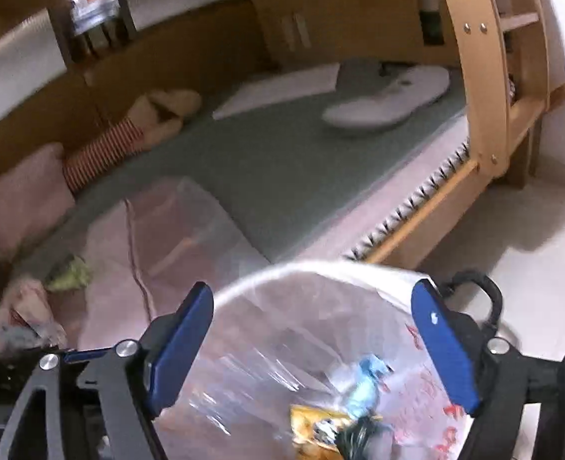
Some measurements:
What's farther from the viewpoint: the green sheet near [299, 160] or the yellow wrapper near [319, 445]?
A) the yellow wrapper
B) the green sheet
B) the green sheet
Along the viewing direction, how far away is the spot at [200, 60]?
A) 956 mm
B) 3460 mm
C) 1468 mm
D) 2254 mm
C) 1468 mm
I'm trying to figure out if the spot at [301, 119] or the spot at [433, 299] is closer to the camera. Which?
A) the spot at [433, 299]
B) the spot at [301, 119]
A) the spot at [433, 299]
